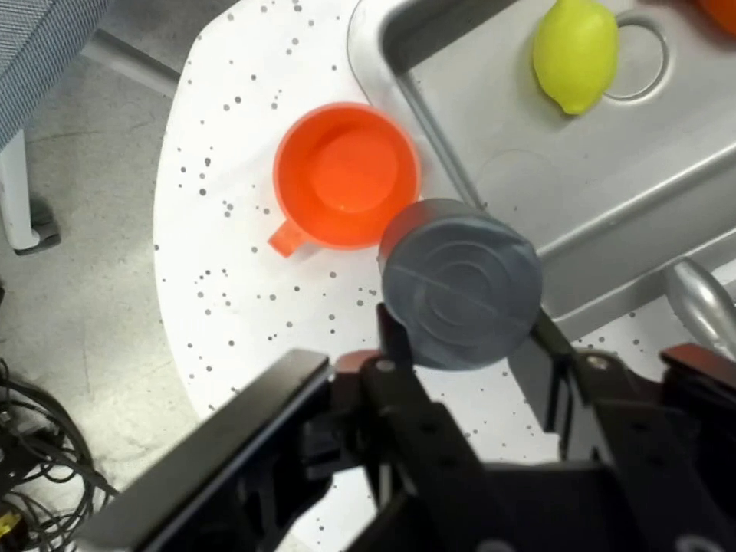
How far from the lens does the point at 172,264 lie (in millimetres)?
277

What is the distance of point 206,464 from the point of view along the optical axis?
0.092m

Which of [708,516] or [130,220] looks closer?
[708,516]

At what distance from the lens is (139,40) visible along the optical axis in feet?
2.550

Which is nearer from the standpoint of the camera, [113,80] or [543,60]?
[543,60]

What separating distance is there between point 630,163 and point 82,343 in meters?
0.867

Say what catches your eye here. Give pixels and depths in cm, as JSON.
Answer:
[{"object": "metal sink", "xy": [531, 152], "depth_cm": 31.5}, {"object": "counter", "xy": [241, 254], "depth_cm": 27.3}, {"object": "orange mug", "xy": [349, 175], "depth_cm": 25.2}, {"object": "yellow lemon", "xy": [575, 55], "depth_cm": 26.9}, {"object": "grey cylinder", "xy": [462, 287], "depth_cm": 14.3}]

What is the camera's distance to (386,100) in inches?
9.69

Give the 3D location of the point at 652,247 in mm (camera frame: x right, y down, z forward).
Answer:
(147, -15, 290)

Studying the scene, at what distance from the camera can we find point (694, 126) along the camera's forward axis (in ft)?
1.003

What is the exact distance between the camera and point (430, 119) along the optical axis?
12.20 inches

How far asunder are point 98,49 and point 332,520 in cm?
54.3

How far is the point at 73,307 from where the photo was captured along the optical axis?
89.0 cm

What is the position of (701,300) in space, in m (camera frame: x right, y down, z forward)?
(0.137, 0.010, 0.231)

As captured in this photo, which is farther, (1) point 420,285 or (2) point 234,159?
(2) point 234,159

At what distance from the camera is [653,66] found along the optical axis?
11.83 inches

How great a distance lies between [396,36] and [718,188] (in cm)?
18.7

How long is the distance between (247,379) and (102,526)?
211 millimetres
